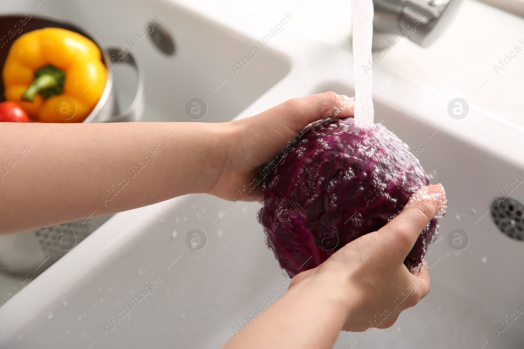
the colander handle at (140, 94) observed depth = 58.5 cm
